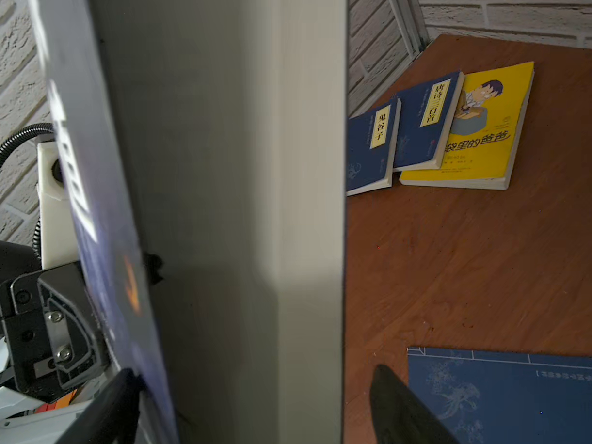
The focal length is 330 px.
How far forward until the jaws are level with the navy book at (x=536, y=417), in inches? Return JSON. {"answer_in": 5.3}
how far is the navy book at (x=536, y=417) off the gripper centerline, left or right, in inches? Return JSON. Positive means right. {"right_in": 10.4}
